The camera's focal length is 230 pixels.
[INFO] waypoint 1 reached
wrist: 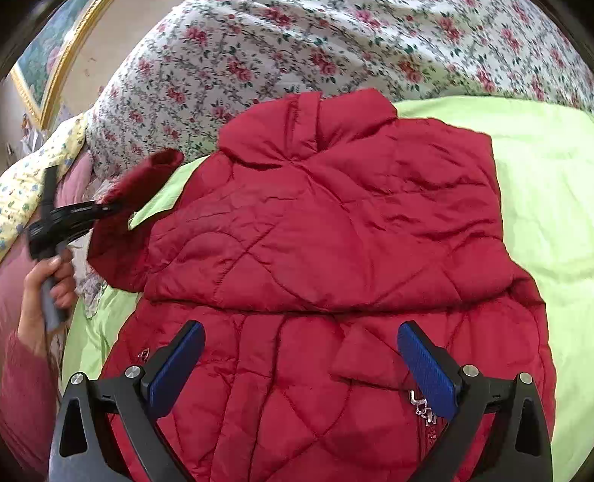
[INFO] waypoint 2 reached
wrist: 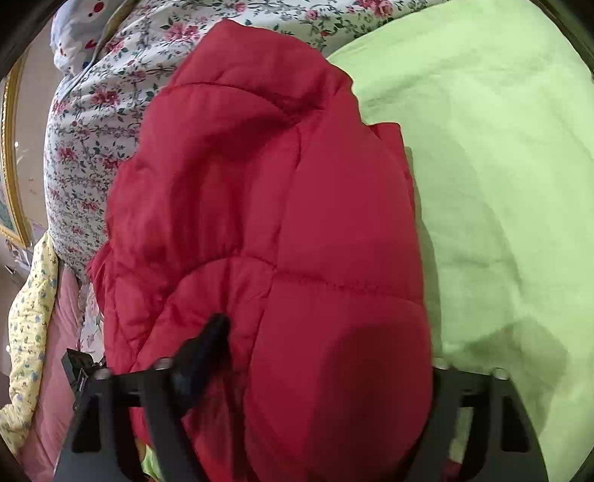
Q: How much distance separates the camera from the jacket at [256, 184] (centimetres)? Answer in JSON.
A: {"result_cm": 10.6}
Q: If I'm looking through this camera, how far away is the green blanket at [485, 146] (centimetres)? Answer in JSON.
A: {"result_cm": 9.1}
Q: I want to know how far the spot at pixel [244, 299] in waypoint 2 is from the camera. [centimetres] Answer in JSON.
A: {"result_cm": 9.8}
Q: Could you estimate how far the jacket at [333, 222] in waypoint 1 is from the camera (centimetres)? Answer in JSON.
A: {"result_cm": 19.8}
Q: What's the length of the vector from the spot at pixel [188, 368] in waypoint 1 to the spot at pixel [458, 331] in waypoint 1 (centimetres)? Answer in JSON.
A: {"result_cm": 15.9}
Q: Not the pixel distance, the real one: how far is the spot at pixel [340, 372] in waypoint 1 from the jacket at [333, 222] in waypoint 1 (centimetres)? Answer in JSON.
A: {"result_cm": 12.0}
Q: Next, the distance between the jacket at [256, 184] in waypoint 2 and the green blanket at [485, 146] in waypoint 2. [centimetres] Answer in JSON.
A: {"result_cm": 12.7}
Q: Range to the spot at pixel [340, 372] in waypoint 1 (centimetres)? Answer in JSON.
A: {"result_cm": 12.9}
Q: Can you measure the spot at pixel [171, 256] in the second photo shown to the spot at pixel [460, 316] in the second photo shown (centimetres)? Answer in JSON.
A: {"result_cm": 14.4}
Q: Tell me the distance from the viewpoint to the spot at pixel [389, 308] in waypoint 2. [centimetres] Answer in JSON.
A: {"result_cm": 6.8}
